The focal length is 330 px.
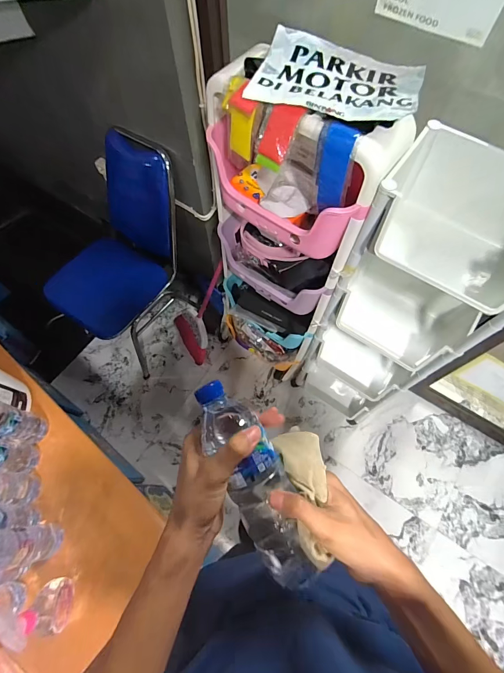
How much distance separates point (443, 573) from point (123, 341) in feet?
6.188

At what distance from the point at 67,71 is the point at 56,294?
828 millimetres

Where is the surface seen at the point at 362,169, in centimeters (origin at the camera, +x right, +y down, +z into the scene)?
(19.6, -29.5, 58.7)

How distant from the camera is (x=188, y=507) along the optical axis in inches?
12.89

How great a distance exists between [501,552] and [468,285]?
4.663 ft

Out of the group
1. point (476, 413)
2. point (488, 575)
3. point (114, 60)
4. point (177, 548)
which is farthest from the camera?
point (476, 413)

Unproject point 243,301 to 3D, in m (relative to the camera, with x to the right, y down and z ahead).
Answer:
(-0.037, -0.146, 1.382)

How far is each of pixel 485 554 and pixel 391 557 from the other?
1607 millimetres

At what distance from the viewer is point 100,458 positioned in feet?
2.667

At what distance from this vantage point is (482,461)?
1611 millimetres

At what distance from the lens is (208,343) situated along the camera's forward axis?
182.7 centimetres

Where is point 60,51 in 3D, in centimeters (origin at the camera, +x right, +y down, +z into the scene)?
(-65.7, -97.9, 114.0)

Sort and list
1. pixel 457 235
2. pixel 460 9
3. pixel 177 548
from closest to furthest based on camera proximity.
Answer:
pixel 177 548
pixel 460 9
pixel 457 235

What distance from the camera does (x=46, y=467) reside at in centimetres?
80.7

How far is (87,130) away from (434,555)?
238.1 cm

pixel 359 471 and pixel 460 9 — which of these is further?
pixel 359 471

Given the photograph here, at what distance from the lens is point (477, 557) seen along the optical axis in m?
1.440

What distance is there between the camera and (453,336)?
0.988 metres

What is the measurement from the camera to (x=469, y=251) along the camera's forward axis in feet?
2.468

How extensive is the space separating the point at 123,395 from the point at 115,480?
988 millimetres

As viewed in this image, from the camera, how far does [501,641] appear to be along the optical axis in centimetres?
132.4

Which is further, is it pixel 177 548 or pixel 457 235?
pixel 457 235

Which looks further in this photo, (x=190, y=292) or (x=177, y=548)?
(x=190, y=292)
